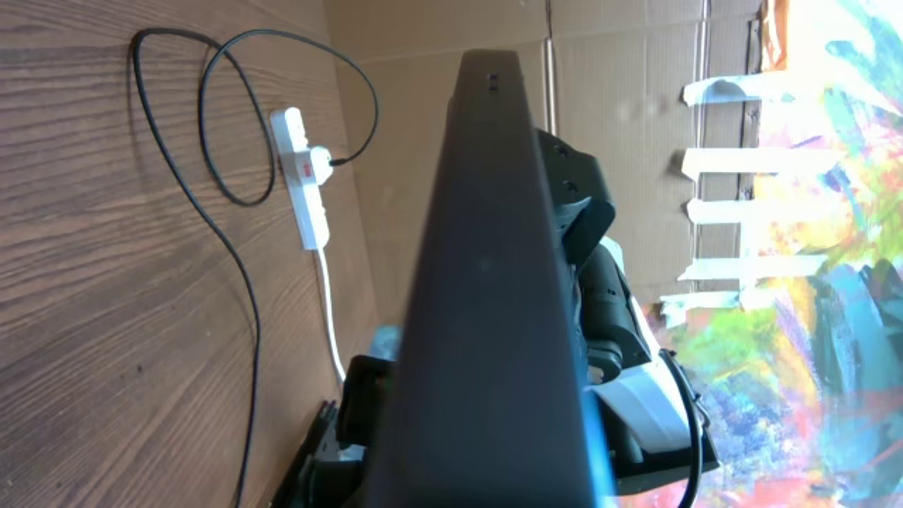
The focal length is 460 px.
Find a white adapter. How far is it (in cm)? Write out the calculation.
Pixel: (305, 167)
Edge pixels: (291, 108), (327, 240)
Apparent size = √((327 - 291)² + (240 - 108)²) = 137 px
Real size ≈ 20.2 cm
Depth = focal length × real size / apparent size = 460 × 20.2 / 137 = 67.8 cm
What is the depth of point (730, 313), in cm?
108.3
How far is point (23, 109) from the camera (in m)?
0.281
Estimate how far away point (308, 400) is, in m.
0.655
